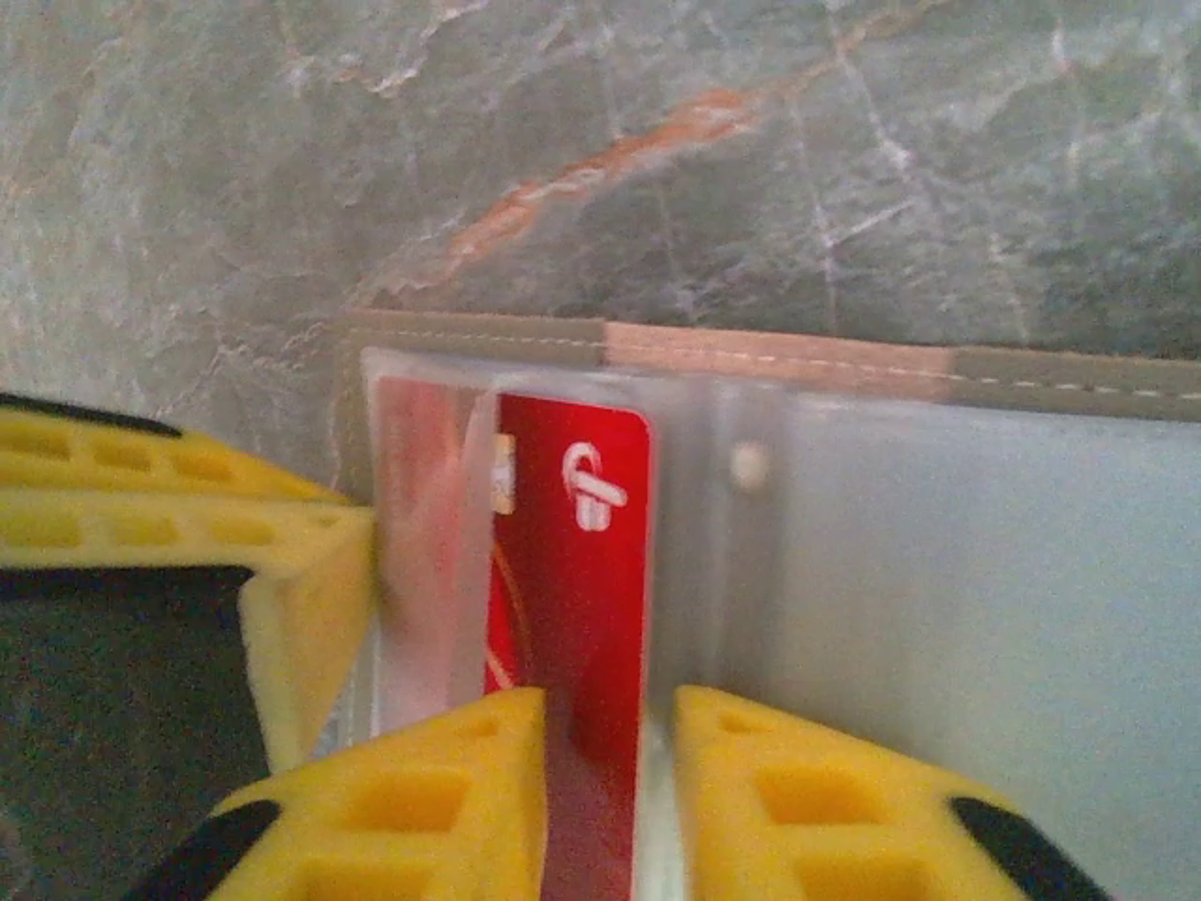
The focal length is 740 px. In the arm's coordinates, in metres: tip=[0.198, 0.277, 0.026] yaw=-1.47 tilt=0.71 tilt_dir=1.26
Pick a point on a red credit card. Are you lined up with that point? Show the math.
Red credit card: at (571, 564)
Where the gripper would land if it went straight down: (615, 716)
Error right in the picture: about -0.008 m
Error up in the picture: about 0.020 m
Picture right, in the arm's axes = (cos(yaw), sin(yaw)) = (cos(-1.47), sin(-1.47)) = (0.101, -0.995)
Picture up, in the arm's axes = (-sin(yaw), cos(yaw)) = (0.995, 0.101)
Move = error right * picture right + error up * picture up = -0.008 * (0.101, -0.995) + 0.020 * (0.995, 0.101) = (0.019, 0.010) m
Target = tip + move = (0.198, 0.277) + (0.019, 0.010) = (0.217, 0.287) m
Distance to move = sqrt(0.019^2 + 0.010^2) = 0.021 m
Lined up (within 0.02 m)? 0.021 >= 0.02, so no
